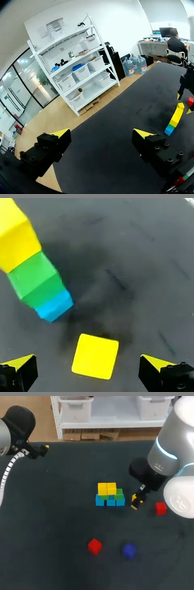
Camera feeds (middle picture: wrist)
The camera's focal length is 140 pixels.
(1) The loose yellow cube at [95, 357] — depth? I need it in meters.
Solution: About 0.100 meters
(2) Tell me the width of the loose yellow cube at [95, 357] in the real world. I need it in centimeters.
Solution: About 3.0 centimeters
